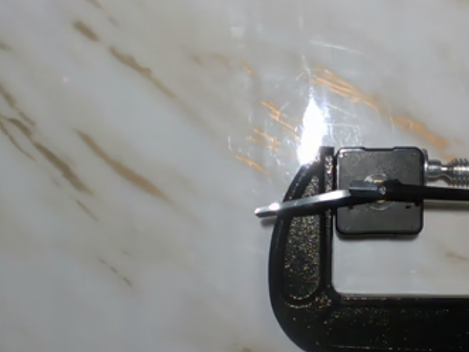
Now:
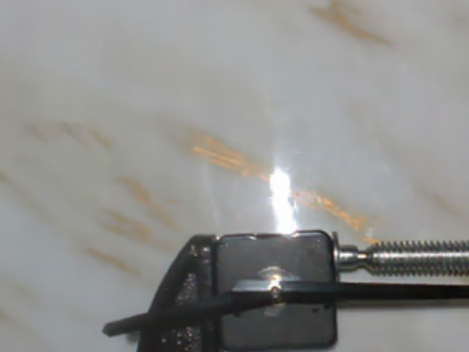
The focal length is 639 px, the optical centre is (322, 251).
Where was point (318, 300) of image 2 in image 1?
[411, 199]
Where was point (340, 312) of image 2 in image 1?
[425, 210]
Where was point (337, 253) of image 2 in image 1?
[427, 165]
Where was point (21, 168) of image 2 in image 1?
[185, 88]
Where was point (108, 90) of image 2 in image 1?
[253, 29]
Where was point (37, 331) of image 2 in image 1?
[195, 213]
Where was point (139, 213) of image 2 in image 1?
[273, 128]
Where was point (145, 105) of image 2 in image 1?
[281, 43]
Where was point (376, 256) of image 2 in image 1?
[455, 169]
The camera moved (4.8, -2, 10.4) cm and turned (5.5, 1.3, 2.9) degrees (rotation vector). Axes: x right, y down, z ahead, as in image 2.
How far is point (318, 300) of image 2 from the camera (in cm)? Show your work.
Same point in image 1: (411, 199)
Lens distortion: small
With the camera's turn undone = (411, 199) rotated by (-5.5, -1.3, -2.9) degrees = (395, 256)
Parallax in x = 395 − 318 = 77 px
Pixels from centre = 395 − 322 = 73 px
Depth = (focal length × move right − pixels from centre × move ahead) / parallax = (639 × 4.8 − 73 × 10.4) / 77 = (3067.2 − 759.2) / 77 = 2308 / 77 = 30.0 cm
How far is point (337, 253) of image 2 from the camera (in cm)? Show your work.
Same point in image 1: (427, 165)
Lens distortion: small
With the camera's turn undone = (427, 165) rotated by (-5.5, -1.3, -2.9) degrees = (408, 222)
Parallax in x = 408 − 337 = 71 px
Pixels from centre = 408 − 322 = 86 px
Depth = (focal length × move right − pixels from centre × move ahead) / parallax = (639 × 4.8 − 86 × 10.4) / 71 = (3067.2 − 894.4) / 71 = 2172.8 / 71 = 30.6 cm
